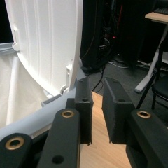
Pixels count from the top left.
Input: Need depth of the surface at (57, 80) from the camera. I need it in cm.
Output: 17.6 cm.
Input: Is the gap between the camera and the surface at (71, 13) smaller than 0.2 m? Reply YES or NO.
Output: YES.
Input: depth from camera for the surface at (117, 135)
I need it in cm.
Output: 7.9 cm.
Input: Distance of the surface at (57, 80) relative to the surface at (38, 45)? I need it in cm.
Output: 5.5 cm.
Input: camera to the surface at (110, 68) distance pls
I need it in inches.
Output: 78.1 in.
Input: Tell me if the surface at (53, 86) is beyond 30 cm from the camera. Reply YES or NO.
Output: NO.
